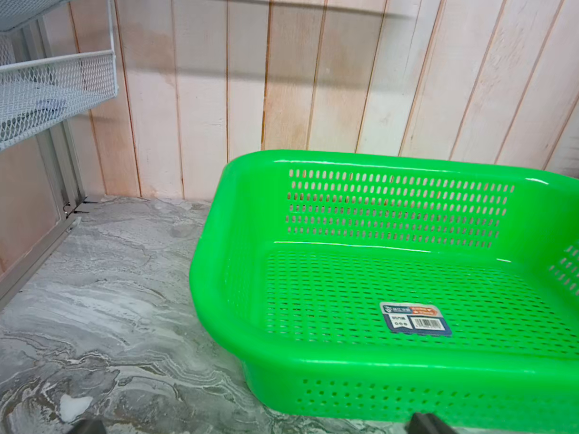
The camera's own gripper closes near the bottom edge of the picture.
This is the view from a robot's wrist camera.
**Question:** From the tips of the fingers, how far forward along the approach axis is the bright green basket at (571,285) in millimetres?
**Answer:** 191 mm

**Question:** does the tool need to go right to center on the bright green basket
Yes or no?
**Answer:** yes

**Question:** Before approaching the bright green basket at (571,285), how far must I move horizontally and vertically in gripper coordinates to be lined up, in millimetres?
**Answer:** 297 mm right, then 81 mm down

